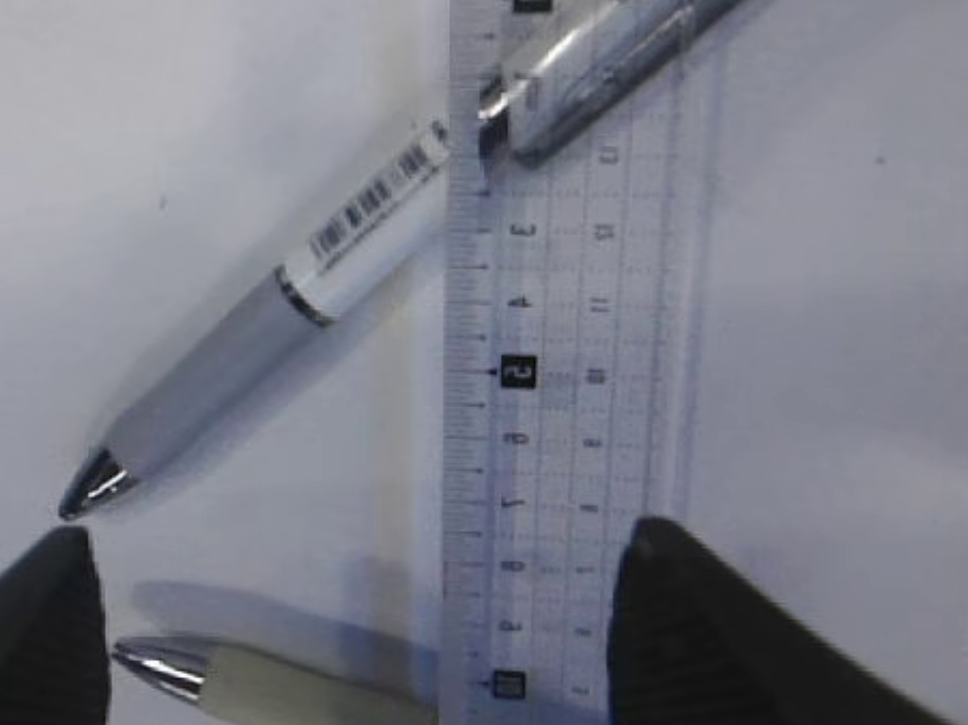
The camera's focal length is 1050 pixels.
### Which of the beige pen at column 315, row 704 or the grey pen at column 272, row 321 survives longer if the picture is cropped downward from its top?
The beige pen.

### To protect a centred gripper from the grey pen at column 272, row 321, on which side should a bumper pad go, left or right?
Left.

